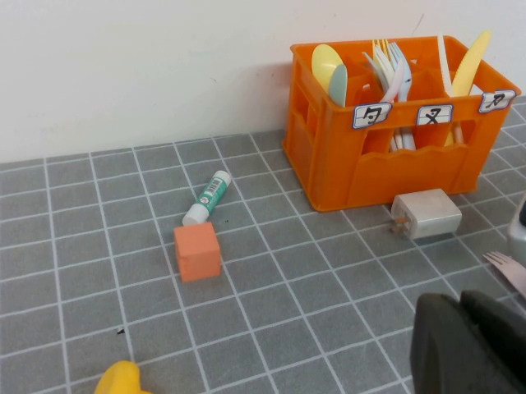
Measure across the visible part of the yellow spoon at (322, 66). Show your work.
True size ≈ 3.6 cm
Endpoints: (316, 80), (332, 48)
Size in pixels = √((332 - 316)² + (80 - 48)²) = 36 px
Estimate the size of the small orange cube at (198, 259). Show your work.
True size ≈ 5.0 cm
Endpoints: (193, 225), (201, 278)
Size in pixels = √((201 - 193)² + (278 - 225)²) = 54 px
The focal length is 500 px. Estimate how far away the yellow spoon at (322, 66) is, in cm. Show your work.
Depth = focal length × true size / size in pixels = 500 × 3.6 / 36 = 50.0 cm
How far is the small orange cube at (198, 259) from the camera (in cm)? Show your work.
Depth = focal length × true size / size in pixels = 500 × 5.0 / 54 = 46.3 cm
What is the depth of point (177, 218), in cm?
52.7
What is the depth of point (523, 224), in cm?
35.4
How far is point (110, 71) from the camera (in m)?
0.55
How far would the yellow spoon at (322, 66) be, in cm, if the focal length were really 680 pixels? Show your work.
Depth = focal length × true size / size in pixels = 680 × 3.6 / 36 = 68.0 cm
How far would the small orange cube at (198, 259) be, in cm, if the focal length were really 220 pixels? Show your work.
Depth = focal length × true size / size in pixels = 220 × 5.0 / 54 = 20.4 cm
